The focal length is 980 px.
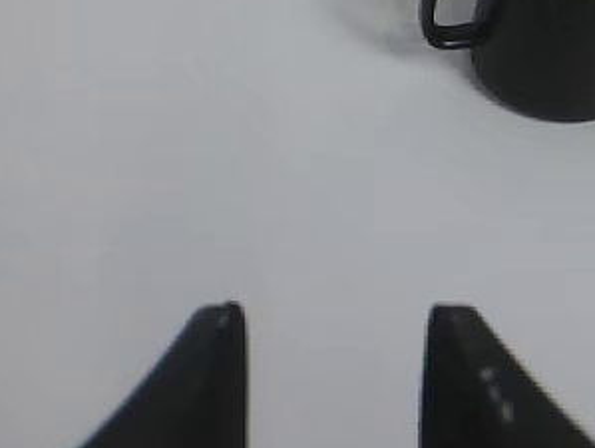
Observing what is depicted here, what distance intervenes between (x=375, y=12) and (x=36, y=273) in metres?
0.224

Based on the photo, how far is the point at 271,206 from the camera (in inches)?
17.30

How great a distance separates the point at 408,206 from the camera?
438mm

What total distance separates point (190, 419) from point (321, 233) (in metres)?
0.340

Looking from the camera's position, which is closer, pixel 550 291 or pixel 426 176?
pixel 550 291

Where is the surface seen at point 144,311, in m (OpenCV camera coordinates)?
(-0.063, 0.035, 0.409)

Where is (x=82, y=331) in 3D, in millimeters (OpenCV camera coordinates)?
(-87, 43, 405)

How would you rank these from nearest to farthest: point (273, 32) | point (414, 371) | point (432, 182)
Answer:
point (414, 371)
point (432, 182)
point (273, 32)

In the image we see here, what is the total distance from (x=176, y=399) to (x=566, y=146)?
0.390m

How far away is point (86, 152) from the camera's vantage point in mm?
463

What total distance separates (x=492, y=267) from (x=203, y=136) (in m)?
0.150

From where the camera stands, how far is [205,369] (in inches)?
3.92

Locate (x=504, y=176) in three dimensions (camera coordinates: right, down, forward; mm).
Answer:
(94, -22, 446)

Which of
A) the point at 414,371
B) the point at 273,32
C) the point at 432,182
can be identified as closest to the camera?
the point at 414,371

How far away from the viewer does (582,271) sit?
413 mm

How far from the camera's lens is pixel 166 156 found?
1.510ft

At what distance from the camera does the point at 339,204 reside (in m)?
0.439

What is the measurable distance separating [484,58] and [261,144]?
11.6 centimetres

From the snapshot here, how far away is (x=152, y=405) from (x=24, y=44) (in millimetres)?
450

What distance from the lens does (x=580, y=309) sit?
0.402 metres

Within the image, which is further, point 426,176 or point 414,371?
point 426,176

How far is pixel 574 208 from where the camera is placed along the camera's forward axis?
17.07 inches

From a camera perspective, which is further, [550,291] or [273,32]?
[273,32]
